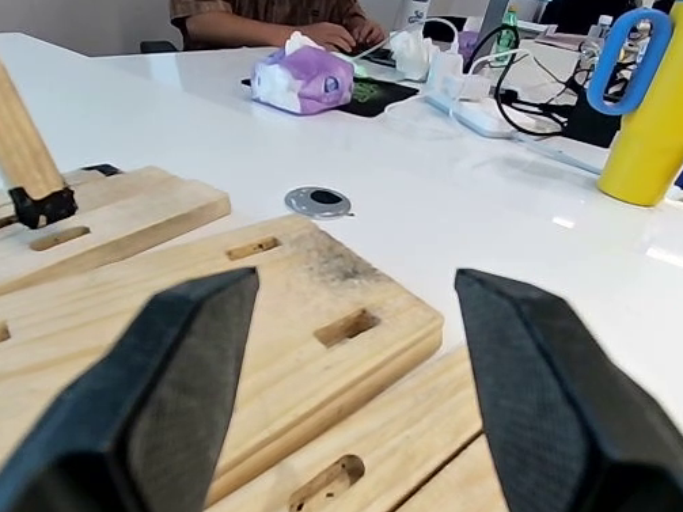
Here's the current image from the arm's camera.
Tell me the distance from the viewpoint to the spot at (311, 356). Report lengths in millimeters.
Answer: About 184 millimeters.
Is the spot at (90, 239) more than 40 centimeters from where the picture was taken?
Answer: No.
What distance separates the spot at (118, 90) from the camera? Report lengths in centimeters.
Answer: About 56.4 centimeters.
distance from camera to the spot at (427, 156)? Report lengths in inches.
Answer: About 20.1 inches.
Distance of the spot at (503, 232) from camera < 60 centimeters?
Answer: Yes.
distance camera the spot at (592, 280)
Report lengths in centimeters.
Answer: About 31.8 centimeters.
